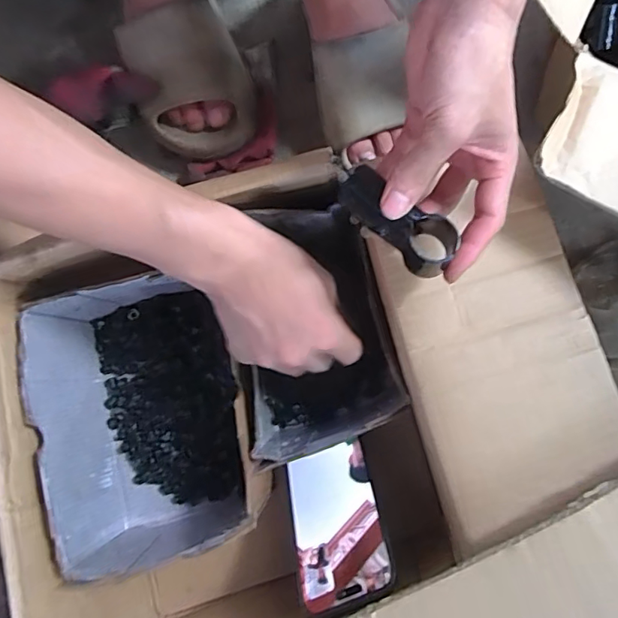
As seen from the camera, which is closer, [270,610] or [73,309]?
[270,610]

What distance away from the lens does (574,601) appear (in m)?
0.30

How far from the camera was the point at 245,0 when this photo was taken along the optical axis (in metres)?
0.55

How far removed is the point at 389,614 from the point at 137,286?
0.982 feet

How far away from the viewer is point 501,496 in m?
0.33

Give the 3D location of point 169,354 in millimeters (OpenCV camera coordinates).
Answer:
(-123, 38, 499)

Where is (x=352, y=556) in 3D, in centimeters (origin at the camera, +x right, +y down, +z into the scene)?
(3.6, 18.1, 39.6)

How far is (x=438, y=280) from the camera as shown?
35.7 cm

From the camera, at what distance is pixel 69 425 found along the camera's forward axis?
1.485ft

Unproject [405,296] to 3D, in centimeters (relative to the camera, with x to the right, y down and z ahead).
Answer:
(7.1, -1.1, 36.0)

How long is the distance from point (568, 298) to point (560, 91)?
0.17 m

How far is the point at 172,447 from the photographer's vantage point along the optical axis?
492mm

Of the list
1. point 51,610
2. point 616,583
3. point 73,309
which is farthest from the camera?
point 73,309

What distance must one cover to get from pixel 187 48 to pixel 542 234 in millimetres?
360

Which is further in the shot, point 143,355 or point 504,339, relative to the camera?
point 143,355

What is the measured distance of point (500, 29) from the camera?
248mm

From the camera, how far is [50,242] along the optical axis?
1.347 ft

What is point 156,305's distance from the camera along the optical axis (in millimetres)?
491

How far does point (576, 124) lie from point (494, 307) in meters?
0.14

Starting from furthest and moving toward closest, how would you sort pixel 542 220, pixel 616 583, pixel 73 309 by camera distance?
pixel 73 309, pixel 542 220, pixel 616 583

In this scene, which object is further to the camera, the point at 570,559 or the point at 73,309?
the point at 73,309

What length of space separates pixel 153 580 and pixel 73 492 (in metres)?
0.13

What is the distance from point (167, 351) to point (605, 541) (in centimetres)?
38.0
